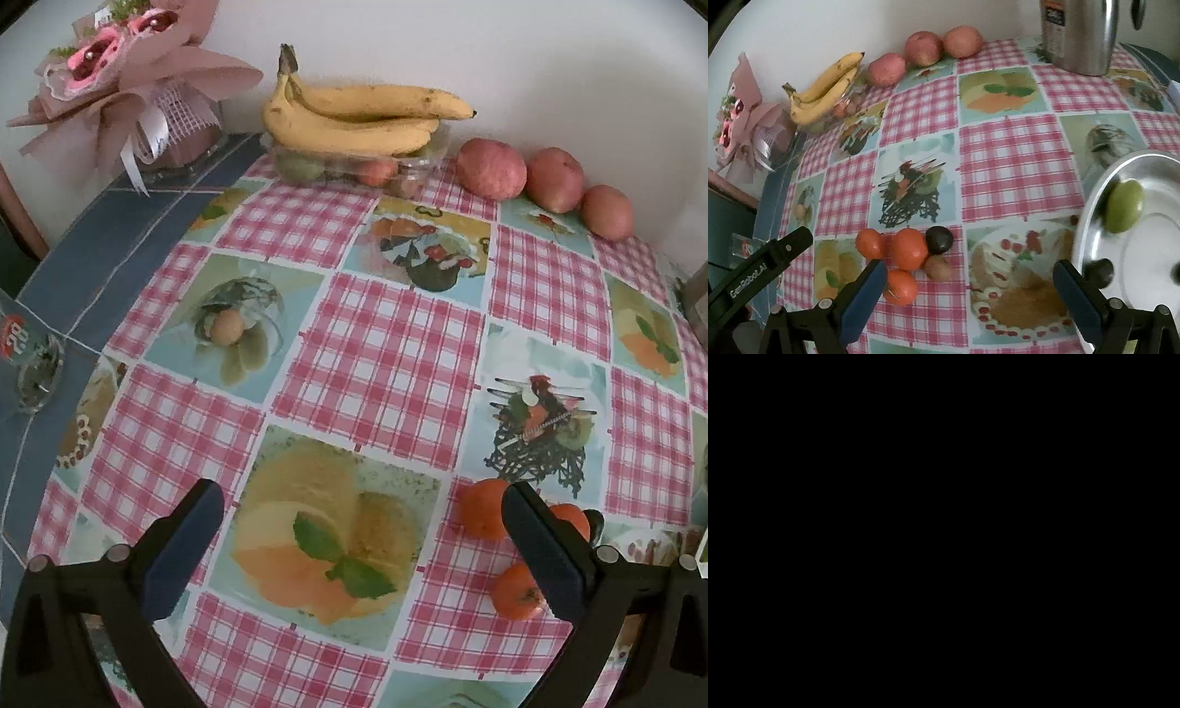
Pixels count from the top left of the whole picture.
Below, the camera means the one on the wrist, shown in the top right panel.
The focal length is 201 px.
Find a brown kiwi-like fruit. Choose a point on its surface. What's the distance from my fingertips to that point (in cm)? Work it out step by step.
Where the fingertips would meet: at (970, 259), depth: about 12.9 cm
Brown kiwi-like fruit: at (938, 268), depth: about 16.8 cm
Forward = object depth - fingertip depth = 16.8 - 12.9 = 3.9 cm
Right of the fingertips: about -2.8 cm
Down from the fingertips: about 1.9 cm
Total distance = sqrt(forward^2 + right^2 + down^2) = sqrt(3.9^2 + (-2.8)^2 + 1.9^2) = 5.2 cm
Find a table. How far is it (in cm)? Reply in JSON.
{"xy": [1002, 162], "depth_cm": 21.1}
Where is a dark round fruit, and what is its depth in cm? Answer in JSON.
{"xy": [939, 240], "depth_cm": 18.0}
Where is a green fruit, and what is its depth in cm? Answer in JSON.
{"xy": [1124, 205], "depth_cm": 13.5}
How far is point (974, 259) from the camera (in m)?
0.18
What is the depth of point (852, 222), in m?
0.24
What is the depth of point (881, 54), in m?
0.32
